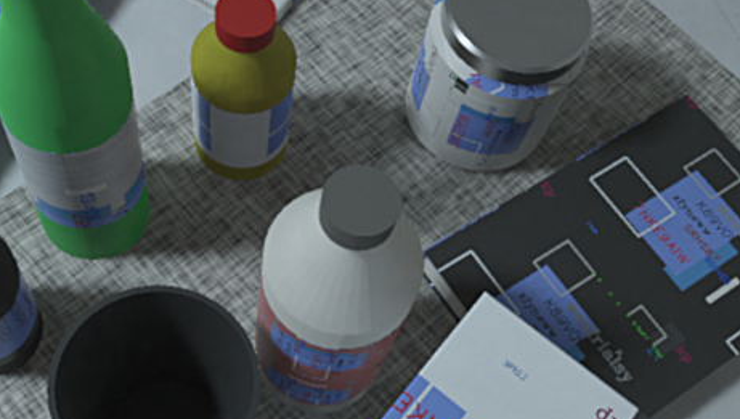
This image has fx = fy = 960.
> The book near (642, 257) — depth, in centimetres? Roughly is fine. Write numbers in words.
Fifty-four centimetres
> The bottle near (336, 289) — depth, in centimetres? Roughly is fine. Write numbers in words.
Thirty-eight centimetres
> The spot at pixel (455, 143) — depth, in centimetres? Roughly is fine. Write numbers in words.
Fifty-five centimetres
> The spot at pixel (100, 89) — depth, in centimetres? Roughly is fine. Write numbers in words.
Forty centimetres
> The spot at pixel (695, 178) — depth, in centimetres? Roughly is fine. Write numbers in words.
Fifty-seven centimetres
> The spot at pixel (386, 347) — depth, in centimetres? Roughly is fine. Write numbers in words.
Forty-three centimetres
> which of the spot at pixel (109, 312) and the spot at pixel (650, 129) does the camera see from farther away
The spot at pixel (650, 129)
